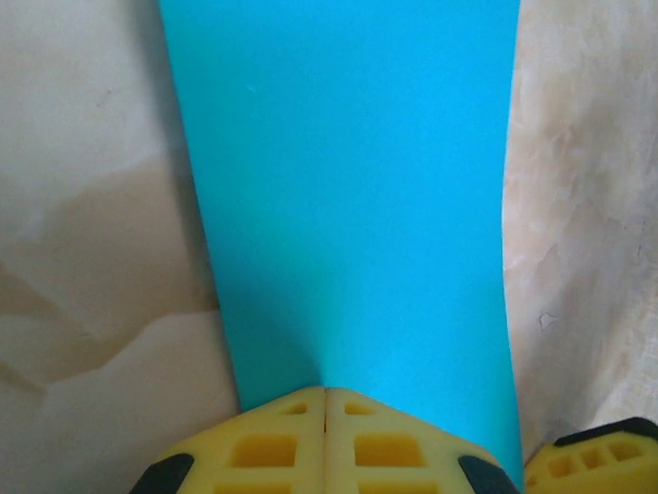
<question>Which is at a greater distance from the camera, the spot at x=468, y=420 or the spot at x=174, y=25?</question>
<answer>The spot at x=468, y=420.</answer>
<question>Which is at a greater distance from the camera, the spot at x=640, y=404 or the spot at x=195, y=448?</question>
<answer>The spot at x=640, y=404.</answer>
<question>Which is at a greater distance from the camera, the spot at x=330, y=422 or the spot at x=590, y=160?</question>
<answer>The spot at x=590, y=160.</answer>
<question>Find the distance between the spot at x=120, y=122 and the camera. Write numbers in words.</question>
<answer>Sixty-two millimetres.</answer>
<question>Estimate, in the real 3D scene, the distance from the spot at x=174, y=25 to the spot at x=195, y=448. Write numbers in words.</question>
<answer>Sixty-five millimetres.</answer>
